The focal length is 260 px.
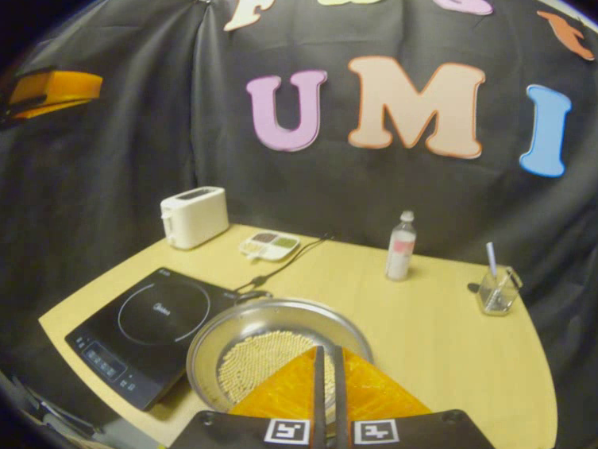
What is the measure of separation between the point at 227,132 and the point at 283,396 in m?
0.962

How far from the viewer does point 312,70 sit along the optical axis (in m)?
0.667

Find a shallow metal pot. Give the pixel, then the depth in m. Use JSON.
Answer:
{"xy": [265, 332], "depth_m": 0.436}

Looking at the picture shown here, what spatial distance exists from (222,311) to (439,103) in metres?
0.804

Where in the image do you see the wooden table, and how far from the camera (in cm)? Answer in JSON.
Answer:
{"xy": [456, 364], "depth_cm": 33.6}

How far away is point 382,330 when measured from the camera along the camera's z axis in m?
0.452

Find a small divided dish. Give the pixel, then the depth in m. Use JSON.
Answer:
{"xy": [268, 246], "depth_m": 0.797}

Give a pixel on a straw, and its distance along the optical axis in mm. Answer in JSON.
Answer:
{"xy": [491, 259], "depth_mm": 500}

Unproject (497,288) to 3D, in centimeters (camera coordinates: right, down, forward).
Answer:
(45.8, 16.1, 44.3)

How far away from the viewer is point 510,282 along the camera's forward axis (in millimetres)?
432

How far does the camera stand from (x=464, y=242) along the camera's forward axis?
2.314ft

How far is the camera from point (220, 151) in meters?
0.925

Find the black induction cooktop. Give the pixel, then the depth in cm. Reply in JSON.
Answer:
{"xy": [155, 324], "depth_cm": 39.5}

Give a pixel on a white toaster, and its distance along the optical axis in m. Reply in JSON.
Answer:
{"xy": [194, 216], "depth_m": 0.780}

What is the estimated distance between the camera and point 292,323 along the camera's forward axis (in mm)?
442

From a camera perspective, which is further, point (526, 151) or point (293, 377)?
point (526, 151)

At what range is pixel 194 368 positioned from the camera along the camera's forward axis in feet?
0.998

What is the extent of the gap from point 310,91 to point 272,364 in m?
0.812

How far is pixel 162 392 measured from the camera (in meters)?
0.260

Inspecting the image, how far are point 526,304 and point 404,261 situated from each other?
2.053ft

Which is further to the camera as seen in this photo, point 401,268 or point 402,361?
point 401,268

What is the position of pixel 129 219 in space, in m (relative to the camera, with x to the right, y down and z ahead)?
(-0.678, -0.036, 0.857)

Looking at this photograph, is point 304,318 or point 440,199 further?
point 440,199
